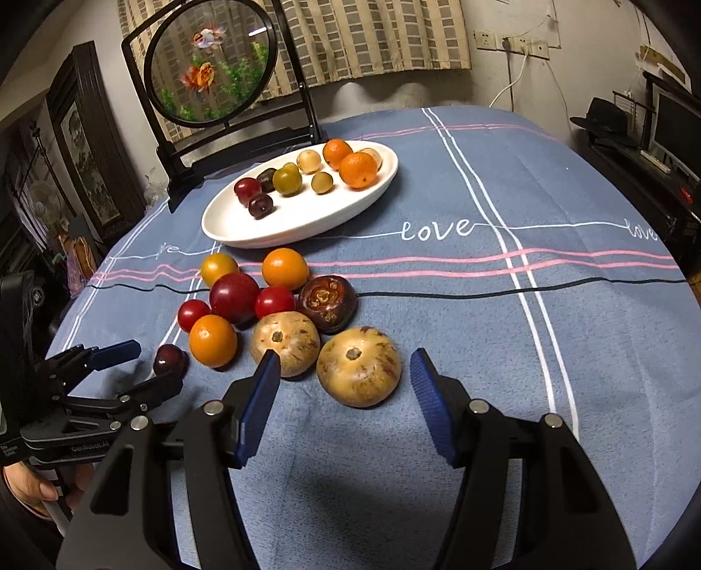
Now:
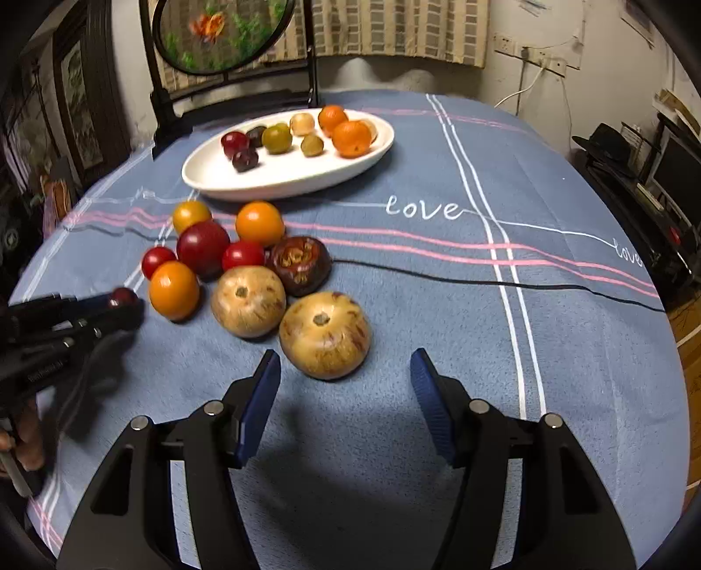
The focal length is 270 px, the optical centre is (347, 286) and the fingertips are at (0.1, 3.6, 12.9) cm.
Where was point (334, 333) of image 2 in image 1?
[366, 365]
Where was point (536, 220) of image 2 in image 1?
[546, 219]
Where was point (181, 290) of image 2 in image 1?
[219, 339]
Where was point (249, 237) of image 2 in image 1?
[276, 283]
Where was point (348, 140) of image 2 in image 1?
[355, 173]
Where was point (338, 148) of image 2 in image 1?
[346, 182]
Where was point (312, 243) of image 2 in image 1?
[337, 281]
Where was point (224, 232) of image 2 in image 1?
[252, 280]
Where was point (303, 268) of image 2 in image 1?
[331, 307]
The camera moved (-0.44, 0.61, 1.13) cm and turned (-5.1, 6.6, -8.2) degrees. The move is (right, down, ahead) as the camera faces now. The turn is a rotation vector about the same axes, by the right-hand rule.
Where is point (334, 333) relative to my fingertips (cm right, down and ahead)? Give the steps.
Match in image 1: (366, 365)
Lens distortion: small
Corrected for the turn = (366, 365) rotated by (5.1, -6.6, 8.2) degrees = (325, 339)
Shift in x = 325 - 334 = -9 px, too small to triangulate
Estimated depth ~ 12.2 cm
Right of the camera = (x - centre x) * depth / focal length = (334 - 347) * 12.2 / 270 = -0.6 cm
Down from the camera = (y - centre y) * depth / focal length = (333 - 286) * 12.2 / 270 = 2.1 cm
Offset = (right, down, depth) - fingertips = (-0.6, 2.1, 12.2) - (0.1, 3.6, 12.9) = (-0.7, -1.5, -0.7) cm
Would the fingertips close on that exact spot? maybe
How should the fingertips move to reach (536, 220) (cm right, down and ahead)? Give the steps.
Match in image 1: (546, 219)
Lens distortion: too large to triangulate
Estimated depth ~ 19.9 cm
Right of the camera ~ 17.6 cm
Down from the camera ~ -6.1 cm
Offset = (right, down, depth) - fingertips = (17.6, -6.1, 19.9) - (0.1, 3.6, 12.9) = (17.5, -9.7, 7.0) cm
Would the fingertips close on that exact spot? no
